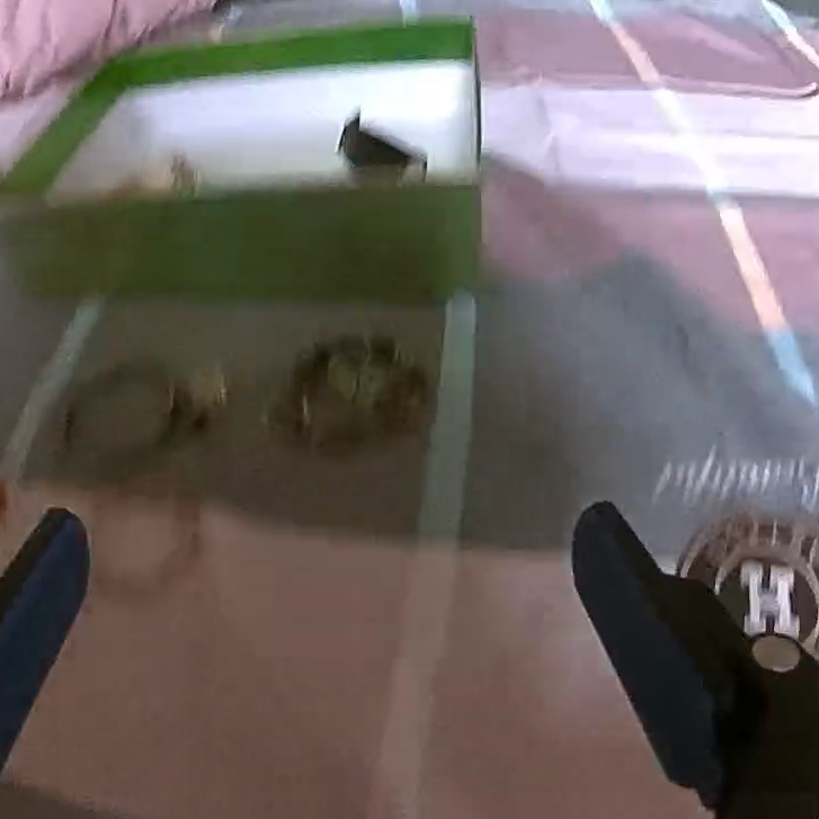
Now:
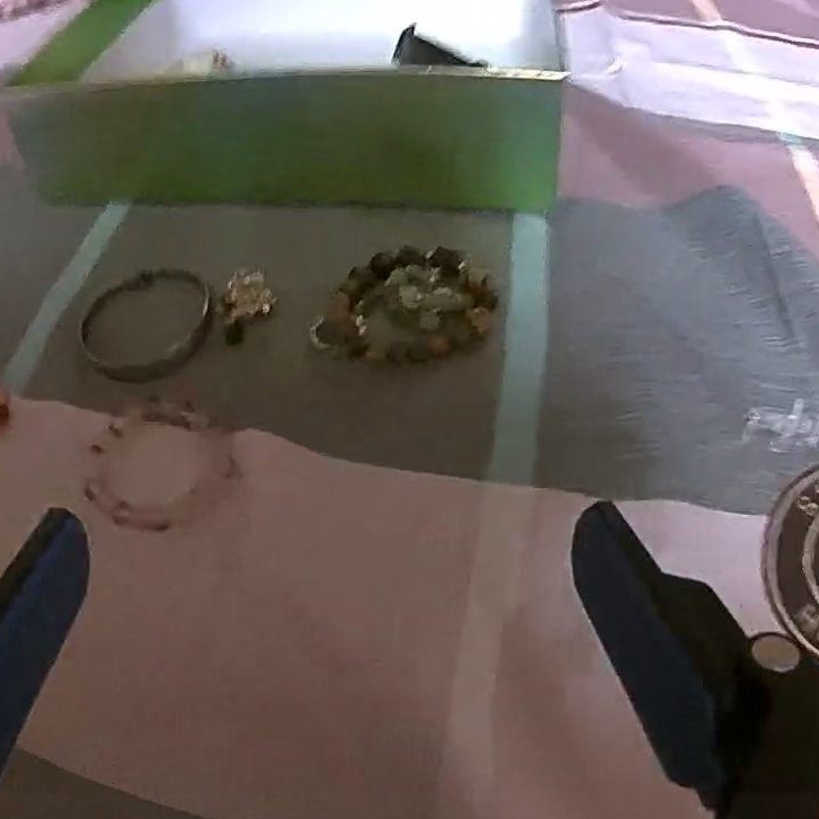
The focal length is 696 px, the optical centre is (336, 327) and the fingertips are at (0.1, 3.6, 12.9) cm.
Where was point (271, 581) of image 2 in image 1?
[232, 638]
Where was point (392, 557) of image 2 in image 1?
[334, 615]
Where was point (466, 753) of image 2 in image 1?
[400, 781]
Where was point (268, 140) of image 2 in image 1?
[221, 244]
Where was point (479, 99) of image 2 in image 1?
[406, 201]
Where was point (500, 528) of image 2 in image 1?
[428, 590]
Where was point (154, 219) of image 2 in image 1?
[126, 313]
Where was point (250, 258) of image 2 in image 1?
[210, 350]
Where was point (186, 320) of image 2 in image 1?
[155, 410]
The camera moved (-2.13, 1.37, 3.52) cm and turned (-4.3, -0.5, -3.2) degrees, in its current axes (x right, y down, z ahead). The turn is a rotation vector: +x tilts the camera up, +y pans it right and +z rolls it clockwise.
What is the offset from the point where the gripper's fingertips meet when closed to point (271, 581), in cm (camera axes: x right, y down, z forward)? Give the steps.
Match in image 1: (232, 638)
Lens distortion: too large to triangulate
Depth by eye: about 20.6 cm
Right of the camera: about -2.0 cm
Down from the camera: about 7.9 cm
Offset = (right, down, depth) - fingertips = (-2.0, 7.9, 20.6) - (0.1, 3.6, 12.9) = (-2.1, 4.3, 7.7) cm
Would closing now pinch that exact spot? no
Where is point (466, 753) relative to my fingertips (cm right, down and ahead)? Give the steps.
Match in image 1: (400, 781)
Lens distortion: too large to triangulate
Depth by eye: about 16.3 cm
Right of the camera: about 3.6 cm
Down from the camera: about 11.7 cm
Offset = (right, down, depth) - fingertips = (3.6, 11.7, 16.3) - (0.1, 3.6, 12.9) = (3.5, 8.1, 3.4) cm
Would closing now pinch that exact spot? no
